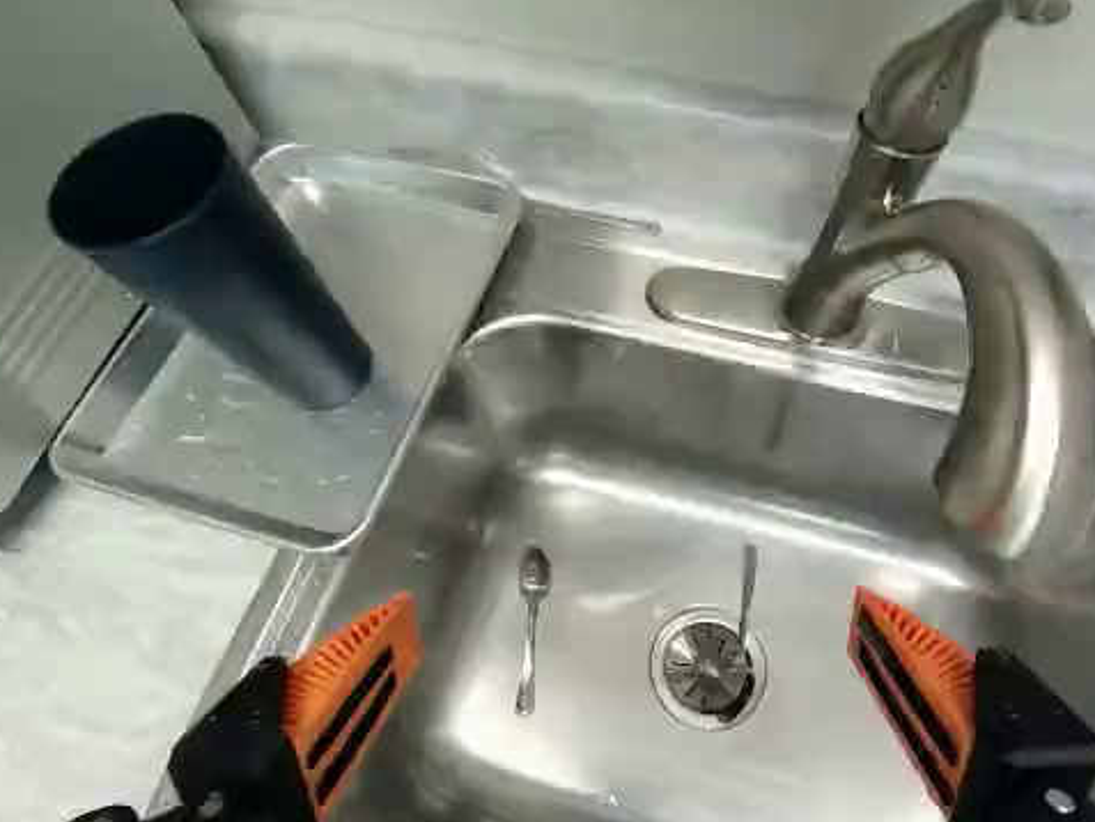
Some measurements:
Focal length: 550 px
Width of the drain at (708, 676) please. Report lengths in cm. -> I'd put it at 10.9 cm.
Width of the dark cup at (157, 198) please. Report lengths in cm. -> I'd put it at 7.4 cm.
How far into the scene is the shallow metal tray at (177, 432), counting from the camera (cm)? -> 39.1 cm from the camera.
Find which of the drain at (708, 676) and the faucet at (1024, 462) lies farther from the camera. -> That's the drain.
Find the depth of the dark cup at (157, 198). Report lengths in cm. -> It's about 29.0 cm away.
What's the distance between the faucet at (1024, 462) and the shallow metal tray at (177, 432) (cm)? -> Best guess: 50.1 cm.
